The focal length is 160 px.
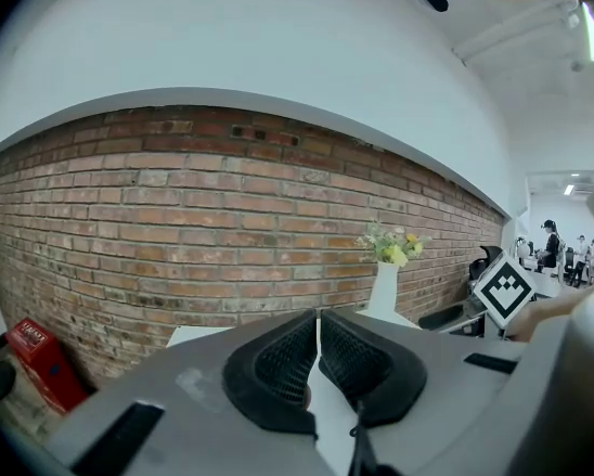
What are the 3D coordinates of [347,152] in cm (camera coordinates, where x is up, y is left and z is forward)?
(33.3, -19.1, 56.9)

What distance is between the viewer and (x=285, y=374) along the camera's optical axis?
75 millimetres

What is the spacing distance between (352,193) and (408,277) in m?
0.550

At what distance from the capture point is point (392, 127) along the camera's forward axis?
0.448 m

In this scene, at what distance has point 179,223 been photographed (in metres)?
0.465

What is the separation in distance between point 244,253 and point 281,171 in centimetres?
29.3

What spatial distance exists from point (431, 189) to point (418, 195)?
5.58 inches

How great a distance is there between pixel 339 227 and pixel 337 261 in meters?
0.135

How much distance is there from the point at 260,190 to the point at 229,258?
242mm

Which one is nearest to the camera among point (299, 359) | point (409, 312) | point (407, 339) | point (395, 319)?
point (407, 339)

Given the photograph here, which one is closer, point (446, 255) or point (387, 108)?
point (387, 108)

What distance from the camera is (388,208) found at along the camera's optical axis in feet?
2.140

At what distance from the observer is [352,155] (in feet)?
1.890

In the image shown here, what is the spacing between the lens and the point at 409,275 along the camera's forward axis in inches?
29.25

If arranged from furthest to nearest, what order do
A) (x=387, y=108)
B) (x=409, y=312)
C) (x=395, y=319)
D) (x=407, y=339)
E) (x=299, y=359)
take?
(x=409, y=312)
(x=395, y=319)
(x=387, y=108)
(x=299, y=359)
(x=407, y=339)

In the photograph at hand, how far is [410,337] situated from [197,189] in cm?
57.9

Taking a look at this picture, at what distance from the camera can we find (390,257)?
0.457m

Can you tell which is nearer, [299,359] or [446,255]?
[299,359]

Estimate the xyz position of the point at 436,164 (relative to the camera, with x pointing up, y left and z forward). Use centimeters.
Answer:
(34.4, -64.4, 56.5)

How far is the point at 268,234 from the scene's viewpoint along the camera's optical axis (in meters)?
0.539

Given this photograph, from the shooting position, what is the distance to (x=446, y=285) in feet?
2.897

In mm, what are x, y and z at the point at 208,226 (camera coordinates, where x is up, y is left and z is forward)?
(35, 278, 489)

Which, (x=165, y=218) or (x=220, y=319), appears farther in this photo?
(x=220, y=319)
